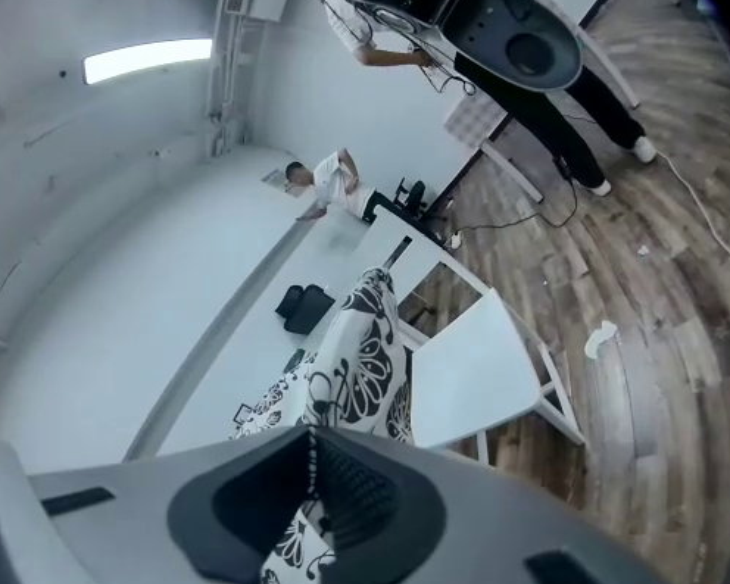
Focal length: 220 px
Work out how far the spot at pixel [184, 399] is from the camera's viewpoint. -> 1.044 metres.
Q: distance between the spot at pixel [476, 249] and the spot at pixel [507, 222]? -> 0.300 metres.
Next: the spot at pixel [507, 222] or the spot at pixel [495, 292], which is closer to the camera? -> The spot at pixel [495, 292].
